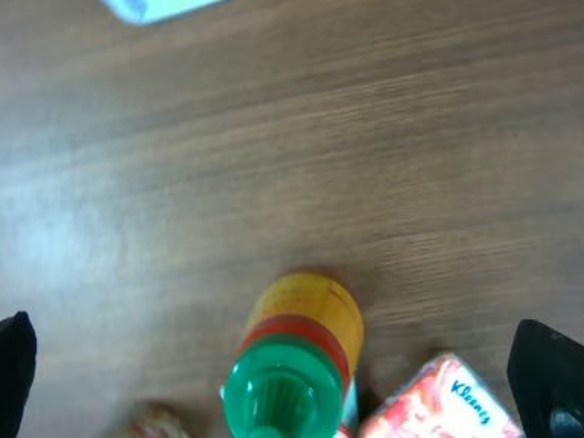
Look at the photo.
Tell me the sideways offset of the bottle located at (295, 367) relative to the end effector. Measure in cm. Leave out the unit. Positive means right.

+0.8

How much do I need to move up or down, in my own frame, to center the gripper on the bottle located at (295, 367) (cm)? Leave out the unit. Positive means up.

-5.9

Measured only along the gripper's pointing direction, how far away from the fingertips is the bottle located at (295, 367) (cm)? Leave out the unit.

4.9

